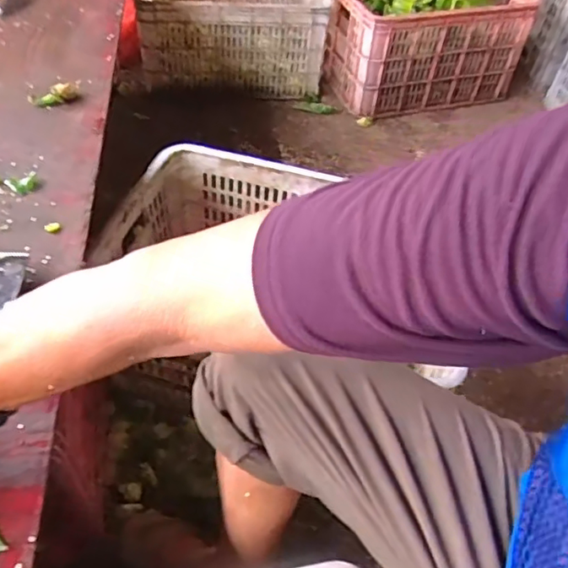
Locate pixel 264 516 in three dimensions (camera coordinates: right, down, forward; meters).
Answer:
(-0.020, 0.240, 0.586)

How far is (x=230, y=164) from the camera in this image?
941mm

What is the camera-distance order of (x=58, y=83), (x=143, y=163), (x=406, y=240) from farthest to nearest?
(x=143, y=163) > (x=58, y=83) > (x=406, y=240)

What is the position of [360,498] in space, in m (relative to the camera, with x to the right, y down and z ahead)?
(0.064, 0.179, 0.476)

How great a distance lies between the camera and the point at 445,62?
4.799ft

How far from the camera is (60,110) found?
2.890 feet

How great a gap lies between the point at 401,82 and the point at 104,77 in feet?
2.651

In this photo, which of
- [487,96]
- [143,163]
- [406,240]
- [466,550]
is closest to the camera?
[406,240]

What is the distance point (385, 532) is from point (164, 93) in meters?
1.333

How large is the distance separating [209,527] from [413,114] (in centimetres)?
116.7

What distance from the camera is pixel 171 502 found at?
33.22 inches

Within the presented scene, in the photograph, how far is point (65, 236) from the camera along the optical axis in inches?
27.71

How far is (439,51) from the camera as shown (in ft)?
4.719

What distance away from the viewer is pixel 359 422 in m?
0.474

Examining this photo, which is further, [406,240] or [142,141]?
[142,141]

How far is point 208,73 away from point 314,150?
1.231 feet

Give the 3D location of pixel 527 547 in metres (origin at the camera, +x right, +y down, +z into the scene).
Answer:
(0.149, 0.161, 0.353)

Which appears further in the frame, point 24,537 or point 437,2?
point 437,2

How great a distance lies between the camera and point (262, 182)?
95.1cm

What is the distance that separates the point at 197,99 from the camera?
1.517 m

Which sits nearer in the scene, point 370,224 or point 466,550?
point 370,224

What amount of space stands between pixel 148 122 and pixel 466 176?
1.374 meters

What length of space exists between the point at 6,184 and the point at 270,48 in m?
0.934
